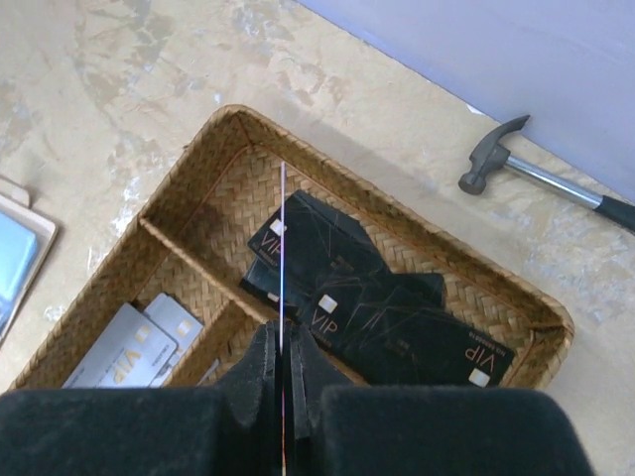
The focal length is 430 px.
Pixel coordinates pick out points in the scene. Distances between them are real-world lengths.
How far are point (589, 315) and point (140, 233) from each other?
0.303 m

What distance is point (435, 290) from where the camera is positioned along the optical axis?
0.299 metres

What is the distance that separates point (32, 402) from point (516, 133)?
13.69 inches

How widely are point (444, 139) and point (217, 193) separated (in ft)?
0.586

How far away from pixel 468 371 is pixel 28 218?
1.194 feet

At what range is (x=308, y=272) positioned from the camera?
1.020ft

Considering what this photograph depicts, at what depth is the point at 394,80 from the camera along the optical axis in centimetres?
34.6

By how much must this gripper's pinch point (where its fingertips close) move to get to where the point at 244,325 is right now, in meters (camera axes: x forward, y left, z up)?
(0.165, 0.042, -0.026)

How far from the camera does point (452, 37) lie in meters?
0.286

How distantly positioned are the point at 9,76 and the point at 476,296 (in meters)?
0.457

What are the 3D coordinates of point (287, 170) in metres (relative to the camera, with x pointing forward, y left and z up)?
(0.333, 0.024, 0.052)

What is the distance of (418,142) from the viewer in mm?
332

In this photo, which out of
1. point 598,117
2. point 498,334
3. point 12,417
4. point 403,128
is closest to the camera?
point 12,417

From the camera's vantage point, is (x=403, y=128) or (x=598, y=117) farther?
(x=403, y=128)

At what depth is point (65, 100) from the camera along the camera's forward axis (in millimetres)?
378

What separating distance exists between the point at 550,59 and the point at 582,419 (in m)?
0.218

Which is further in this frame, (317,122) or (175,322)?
(317,122)

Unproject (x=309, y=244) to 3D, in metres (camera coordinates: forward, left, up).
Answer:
(0.316, 0.007, -0.005)

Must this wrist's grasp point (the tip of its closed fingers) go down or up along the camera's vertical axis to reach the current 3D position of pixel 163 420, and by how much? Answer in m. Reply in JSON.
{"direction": "up", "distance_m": 0.024}

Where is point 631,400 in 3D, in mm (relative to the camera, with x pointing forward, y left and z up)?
(275, -194, -100)

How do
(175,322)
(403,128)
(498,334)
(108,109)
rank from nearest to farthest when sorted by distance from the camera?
(498,334), (175,322), (403,128), (108,109)

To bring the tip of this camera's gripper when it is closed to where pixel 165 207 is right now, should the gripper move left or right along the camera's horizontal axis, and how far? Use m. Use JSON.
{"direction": "left", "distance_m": 0.095}

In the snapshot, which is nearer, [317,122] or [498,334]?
[498,334]

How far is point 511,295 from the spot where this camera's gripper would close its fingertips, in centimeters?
17.8

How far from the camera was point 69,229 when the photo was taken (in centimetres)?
34.8

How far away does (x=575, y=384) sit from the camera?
0.921 feet

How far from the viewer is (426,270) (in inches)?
12.04
